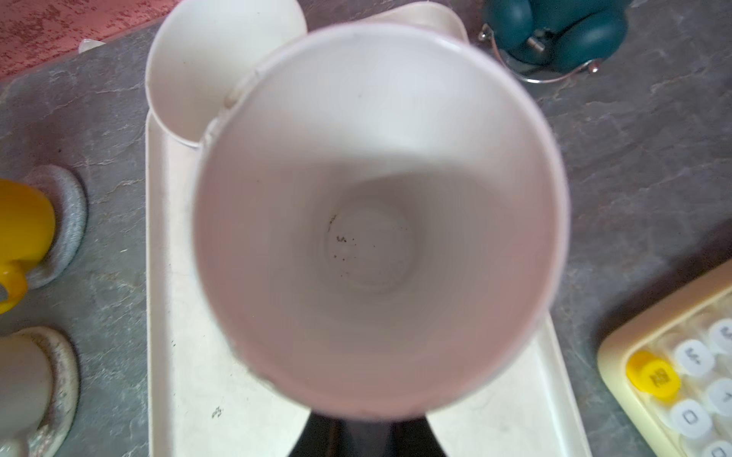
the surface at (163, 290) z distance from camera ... 20.2 centimeters.
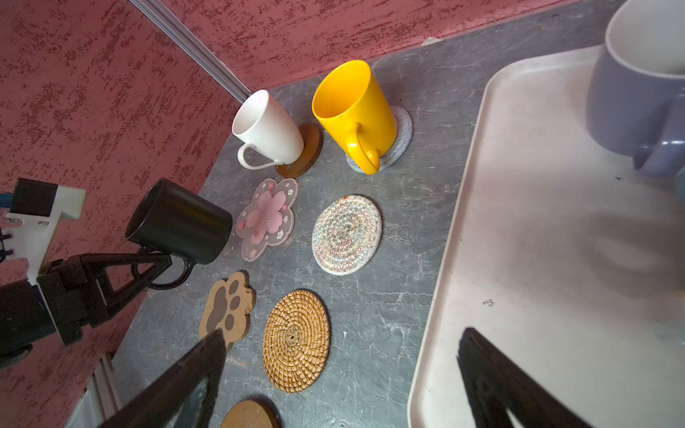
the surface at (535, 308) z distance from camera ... 19.3 centimeters.
